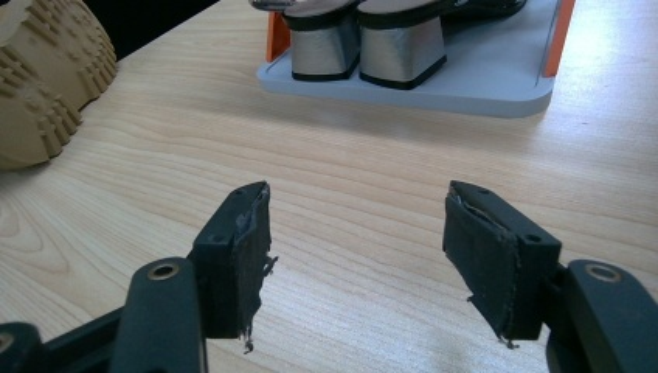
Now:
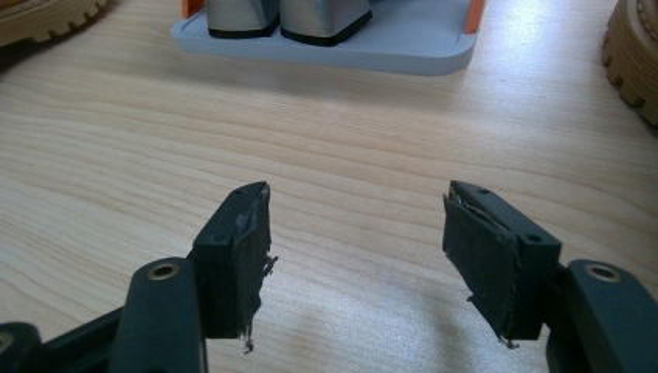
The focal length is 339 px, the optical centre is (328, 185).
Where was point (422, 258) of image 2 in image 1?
hidden
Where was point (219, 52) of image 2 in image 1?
[301, 93]
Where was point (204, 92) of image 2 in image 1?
[289, 130]
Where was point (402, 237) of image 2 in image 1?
hidden
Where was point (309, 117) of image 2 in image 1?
[391, 157]
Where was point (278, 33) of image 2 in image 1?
[356, 76]
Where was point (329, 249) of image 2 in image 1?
[421, 286]
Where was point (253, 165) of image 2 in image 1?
[341, 201]
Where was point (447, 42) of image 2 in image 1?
[525, 85]
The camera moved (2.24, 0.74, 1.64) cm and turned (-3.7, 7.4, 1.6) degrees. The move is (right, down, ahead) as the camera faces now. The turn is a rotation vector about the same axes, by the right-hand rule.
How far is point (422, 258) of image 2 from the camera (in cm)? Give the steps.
Same point in image 1: hidden, so can't triangulate
Estimated depth: about 13.3 cm
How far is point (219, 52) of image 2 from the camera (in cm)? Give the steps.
Same point in image 1: (301, 93)
Lens distortion: small
Corrected for the turn = (301, 93) rotated by (3.7, -7.4, -1.6) degrees = (252, 68)
Shift in x = 252 - 219 = 33 px
Pixels from centre = 252 - 328 = -76 px
Depth = (focal length * move right - pixels from centre * move ahead) / shift = (339 * 2.24 - (-76) * 1.64) / 33 = (759.36 - (-124.64)) / 33 = 884 / 33 = 26.8 cm
